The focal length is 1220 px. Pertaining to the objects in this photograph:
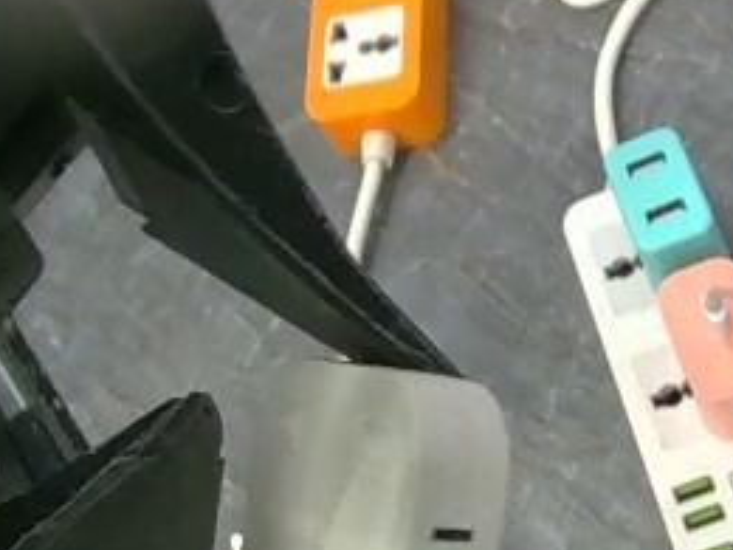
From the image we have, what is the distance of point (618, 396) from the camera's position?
425mm

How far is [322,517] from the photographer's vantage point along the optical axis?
0.197 metres

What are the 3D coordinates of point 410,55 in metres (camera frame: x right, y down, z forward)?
(0.019, -0.086, 0.481)

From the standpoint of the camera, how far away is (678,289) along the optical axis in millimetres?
353

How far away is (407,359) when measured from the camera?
210mm

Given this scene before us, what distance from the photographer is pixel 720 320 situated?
332mm

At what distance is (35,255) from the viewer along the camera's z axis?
0.724 feet

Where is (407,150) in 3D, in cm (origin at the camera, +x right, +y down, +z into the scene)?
(1.9, -5.1, 50.1)

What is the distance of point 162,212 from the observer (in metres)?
0.212

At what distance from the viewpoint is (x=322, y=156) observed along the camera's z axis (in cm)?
51.6

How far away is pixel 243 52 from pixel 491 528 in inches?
16.02

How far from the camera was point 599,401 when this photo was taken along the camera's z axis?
428 millimetres

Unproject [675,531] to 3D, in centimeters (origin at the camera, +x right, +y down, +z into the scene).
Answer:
(9.7, 8.0, 37.0)
